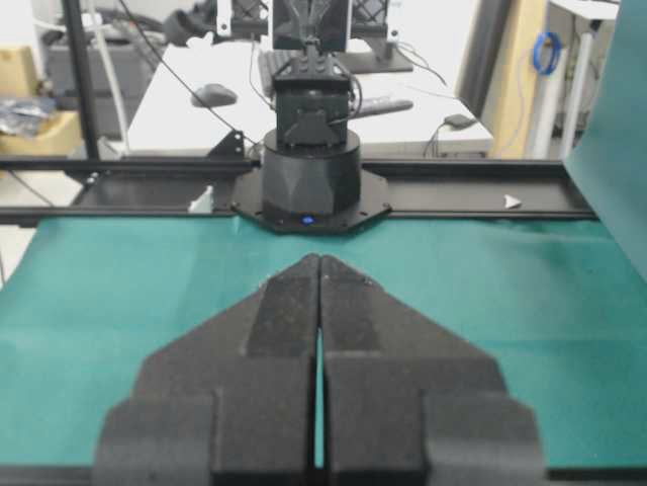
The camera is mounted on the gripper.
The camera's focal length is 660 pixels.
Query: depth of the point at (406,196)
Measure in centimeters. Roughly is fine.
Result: About 88 centimeters.
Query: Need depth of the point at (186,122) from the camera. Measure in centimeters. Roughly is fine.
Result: About 115 centimeters.
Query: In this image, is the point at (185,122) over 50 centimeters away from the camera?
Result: Yes.
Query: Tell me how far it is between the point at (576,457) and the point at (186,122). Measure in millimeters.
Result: About 867 millimeters.
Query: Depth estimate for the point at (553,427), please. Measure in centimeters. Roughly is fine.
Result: About 52 centimeters.
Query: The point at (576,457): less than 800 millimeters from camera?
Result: Yes.
